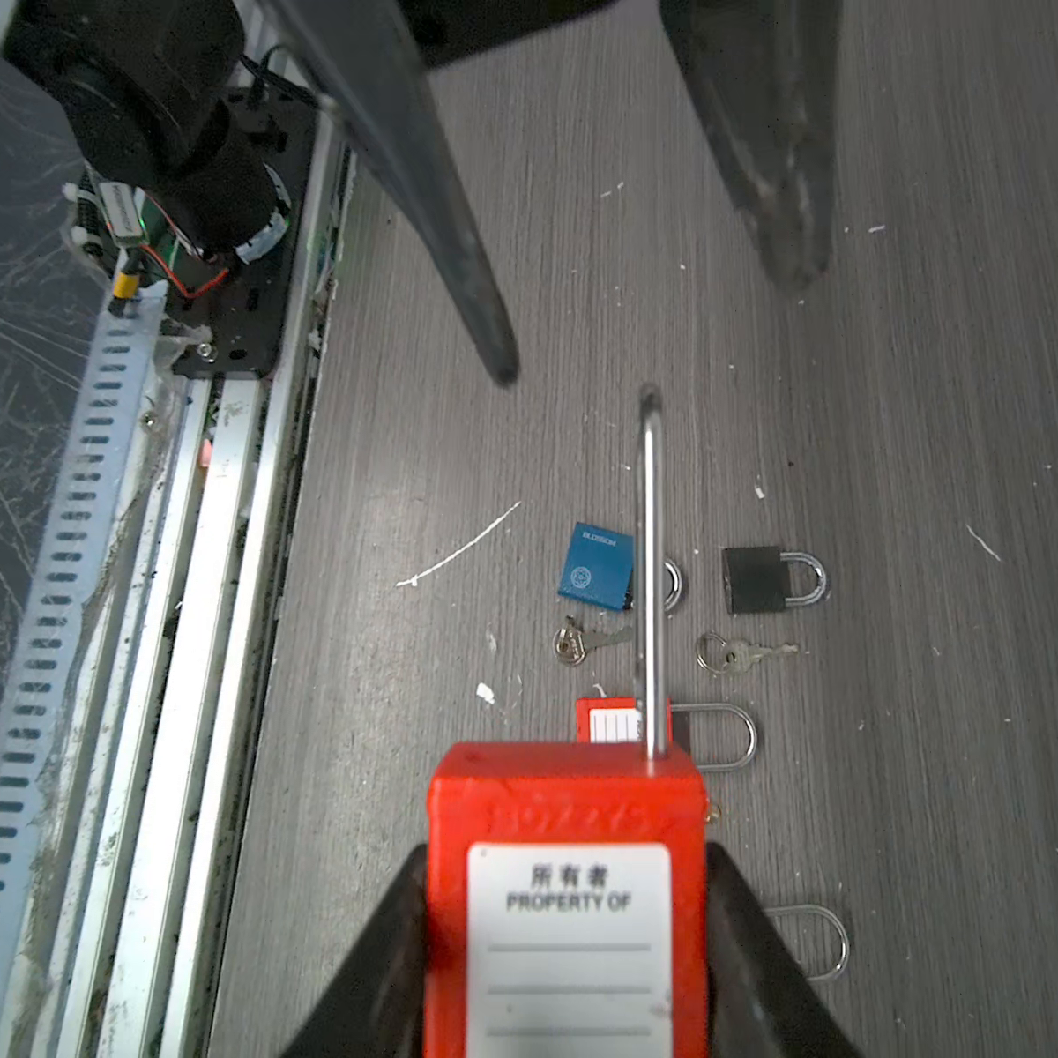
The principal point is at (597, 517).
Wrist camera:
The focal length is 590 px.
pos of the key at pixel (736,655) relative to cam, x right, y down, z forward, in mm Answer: (85, 59, 303)
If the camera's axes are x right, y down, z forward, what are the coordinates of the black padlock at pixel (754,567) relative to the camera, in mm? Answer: (96, 17, 308)
